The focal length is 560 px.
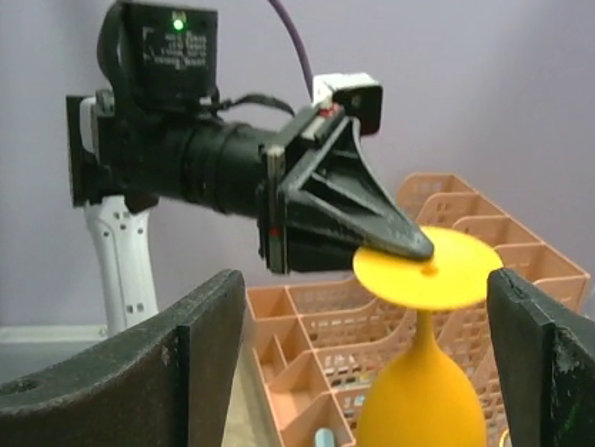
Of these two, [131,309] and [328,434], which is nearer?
[131,309]

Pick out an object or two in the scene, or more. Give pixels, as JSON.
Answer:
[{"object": "glass", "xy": [425, 440]}]

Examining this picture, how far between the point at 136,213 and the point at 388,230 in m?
0.399

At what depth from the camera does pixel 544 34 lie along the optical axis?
797 mm

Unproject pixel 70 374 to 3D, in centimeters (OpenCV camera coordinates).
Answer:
(-3.2, 2.2, 8.5)

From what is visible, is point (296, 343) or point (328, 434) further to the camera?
point (296, 343)

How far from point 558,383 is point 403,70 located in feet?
2.495

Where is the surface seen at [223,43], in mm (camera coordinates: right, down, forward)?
(-97, -240, 763)

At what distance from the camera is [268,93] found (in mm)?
797

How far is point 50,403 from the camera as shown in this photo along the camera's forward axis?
0.221 feet

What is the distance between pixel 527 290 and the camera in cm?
11.7

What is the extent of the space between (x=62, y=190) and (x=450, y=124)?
56.6 centimetres

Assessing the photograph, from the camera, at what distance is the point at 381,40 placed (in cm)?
77.8

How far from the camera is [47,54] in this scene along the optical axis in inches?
29.07

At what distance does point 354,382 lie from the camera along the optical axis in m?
0.787

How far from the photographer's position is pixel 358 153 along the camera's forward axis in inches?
13.27

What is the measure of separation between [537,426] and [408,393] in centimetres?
19.8

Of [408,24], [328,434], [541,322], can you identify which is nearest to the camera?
[541,322]
